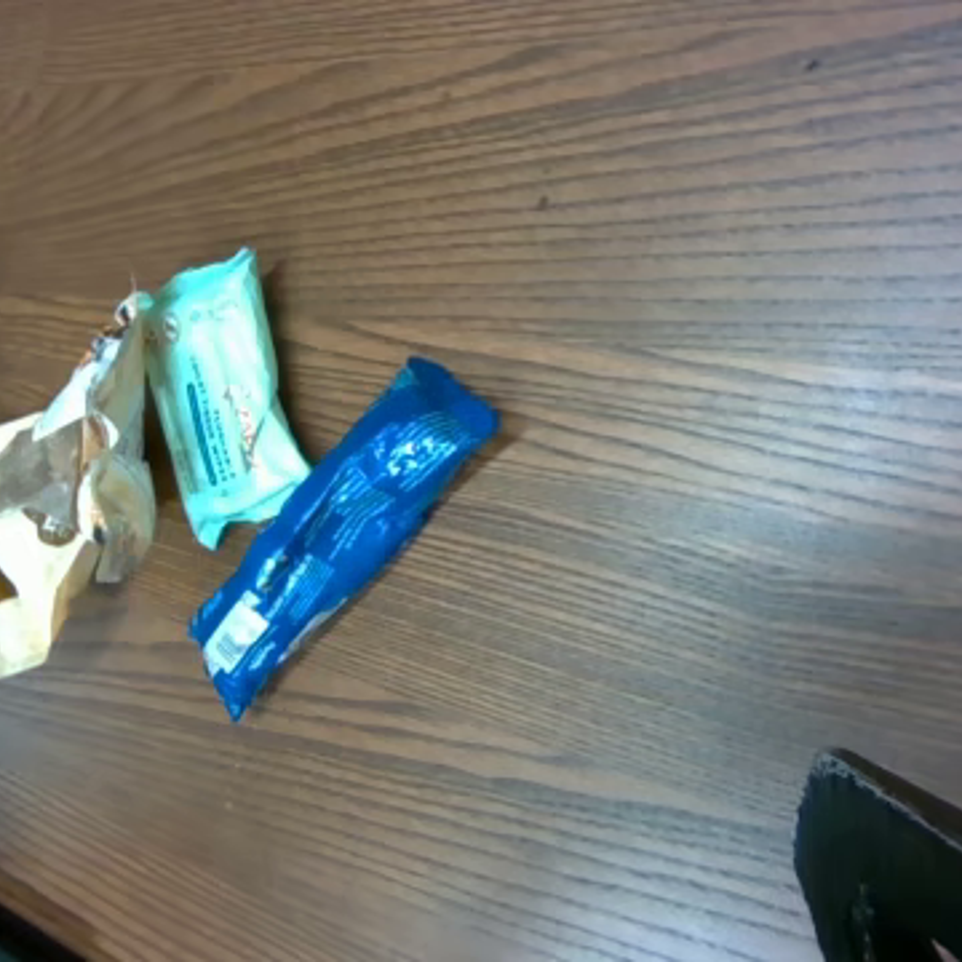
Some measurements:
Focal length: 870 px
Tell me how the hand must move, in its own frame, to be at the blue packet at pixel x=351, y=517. The gripper should go 12 mm left, 91 mm down and 245 mm forward.
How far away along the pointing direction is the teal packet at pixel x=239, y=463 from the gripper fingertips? 296 mm forward.
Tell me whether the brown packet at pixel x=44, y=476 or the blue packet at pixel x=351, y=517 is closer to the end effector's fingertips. Should be the blue packet.
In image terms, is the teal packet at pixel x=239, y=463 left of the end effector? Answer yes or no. yes
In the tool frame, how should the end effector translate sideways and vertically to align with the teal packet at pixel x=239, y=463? To line the gripper up with the teal packet at pixel x=239, y=463 in its own frame, it should move 66 mm left and 90 mm down.
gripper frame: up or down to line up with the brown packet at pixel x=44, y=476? Move the gripper down.
